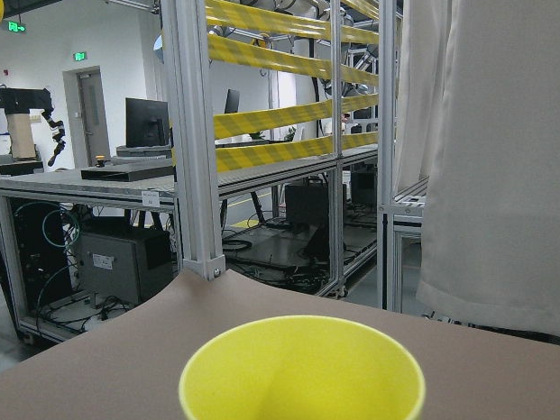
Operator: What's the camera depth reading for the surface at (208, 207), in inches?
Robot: 16.9 in
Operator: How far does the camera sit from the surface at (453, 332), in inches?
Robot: 13.2 in
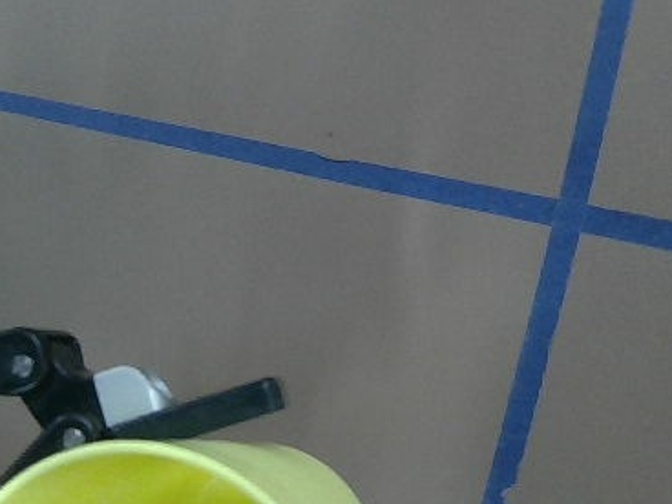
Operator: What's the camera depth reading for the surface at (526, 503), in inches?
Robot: 12.3 in
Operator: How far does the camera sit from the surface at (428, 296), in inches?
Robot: 13.0 in
